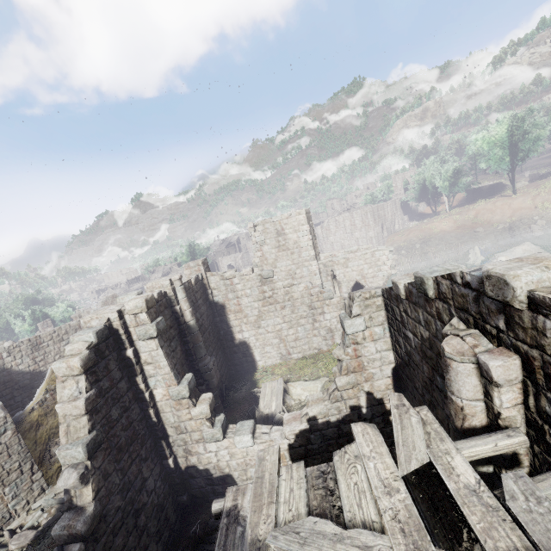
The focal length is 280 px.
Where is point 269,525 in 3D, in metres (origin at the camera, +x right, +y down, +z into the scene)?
(-0.07, 2.96, 3.26)

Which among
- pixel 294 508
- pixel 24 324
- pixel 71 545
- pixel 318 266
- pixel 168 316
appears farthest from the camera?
pixel 24 324

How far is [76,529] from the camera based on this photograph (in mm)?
6312

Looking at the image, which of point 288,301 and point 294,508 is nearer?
point 294,508

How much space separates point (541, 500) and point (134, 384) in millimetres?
10134

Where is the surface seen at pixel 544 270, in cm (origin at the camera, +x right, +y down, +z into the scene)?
(302, -5, 309)

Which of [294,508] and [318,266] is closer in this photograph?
[294,508]

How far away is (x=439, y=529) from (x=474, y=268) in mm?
3359

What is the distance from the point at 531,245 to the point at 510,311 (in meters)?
38.4

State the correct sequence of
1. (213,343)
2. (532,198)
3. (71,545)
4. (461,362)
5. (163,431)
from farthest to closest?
(532,198) → (213,343) → (163,431) → (71,545) → (461,362)

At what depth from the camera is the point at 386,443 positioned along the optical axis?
32.3ft

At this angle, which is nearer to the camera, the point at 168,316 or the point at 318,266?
the point at 168,316

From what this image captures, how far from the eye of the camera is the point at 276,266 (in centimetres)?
2316

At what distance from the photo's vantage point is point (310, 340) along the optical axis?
62.2ft

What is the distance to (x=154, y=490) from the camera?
9133 mm

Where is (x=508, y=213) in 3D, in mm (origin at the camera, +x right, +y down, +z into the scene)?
(35609, -9544, 42125)

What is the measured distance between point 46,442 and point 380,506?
16.9 m

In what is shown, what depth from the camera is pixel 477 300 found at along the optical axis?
13.3 feet

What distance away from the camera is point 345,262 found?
23125 mm

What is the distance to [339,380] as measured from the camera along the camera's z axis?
936 cm

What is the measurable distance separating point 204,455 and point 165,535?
96.2 inches

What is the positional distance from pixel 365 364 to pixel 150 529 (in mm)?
8479

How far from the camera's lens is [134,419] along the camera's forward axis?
9023mm
